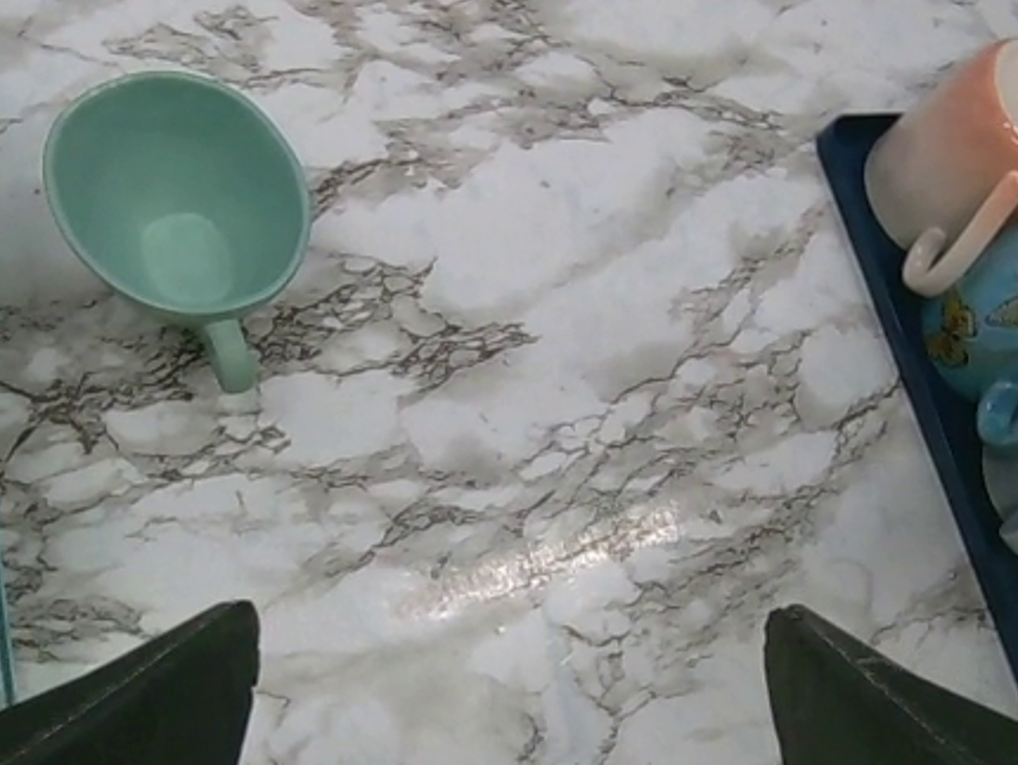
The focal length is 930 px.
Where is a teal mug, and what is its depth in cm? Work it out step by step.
Position in the image: (176, 188)
Opposite edges: (121, 290), (272, 123)
Size in the image = √((272 − 121)² + (290 − 123)²) = 225 px
Real size ≈ 8.7 cm
Depth = focal length × real size ÷ size in the image = 930 × 8.7 ÷ 225 = 36.0 cm
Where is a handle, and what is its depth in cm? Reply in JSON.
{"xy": [933, 271], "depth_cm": 47.5}
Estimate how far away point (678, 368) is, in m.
0.450
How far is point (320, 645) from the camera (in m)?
0.364
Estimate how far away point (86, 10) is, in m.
0.393
